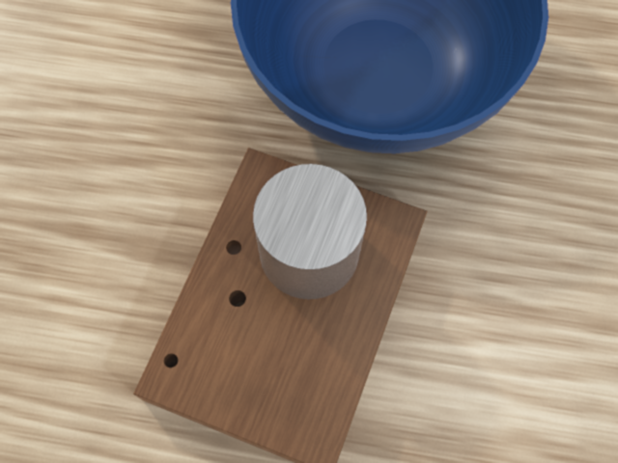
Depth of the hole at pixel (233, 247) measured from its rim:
6 millimeters
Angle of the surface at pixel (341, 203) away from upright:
90°
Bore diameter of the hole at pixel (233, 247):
8 millimeters
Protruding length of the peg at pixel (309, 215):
49 millimeters
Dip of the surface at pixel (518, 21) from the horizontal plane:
70°
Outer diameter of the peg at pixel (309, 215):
50 millimeters
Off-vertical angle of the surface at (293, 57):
51°
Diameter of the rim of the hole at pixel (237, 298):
9 millimeters
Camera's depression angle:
70°
